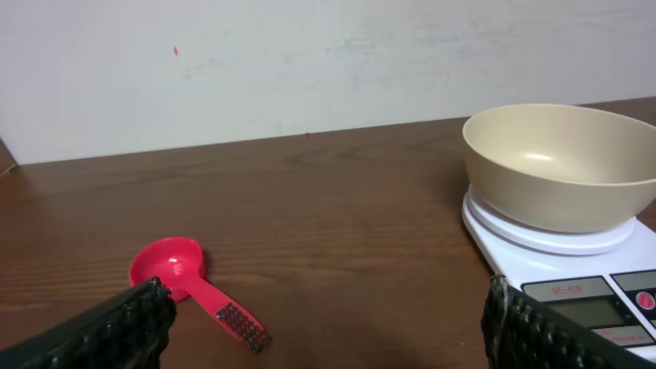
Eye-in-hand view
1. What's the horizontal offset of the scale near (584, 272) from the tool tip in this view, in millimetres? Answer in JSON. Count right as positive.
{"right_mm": 206}
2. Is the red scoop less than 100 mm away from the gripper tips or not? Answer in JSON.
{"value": false}
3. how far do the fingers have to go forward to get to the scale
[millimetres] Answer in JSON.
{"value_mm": 138}
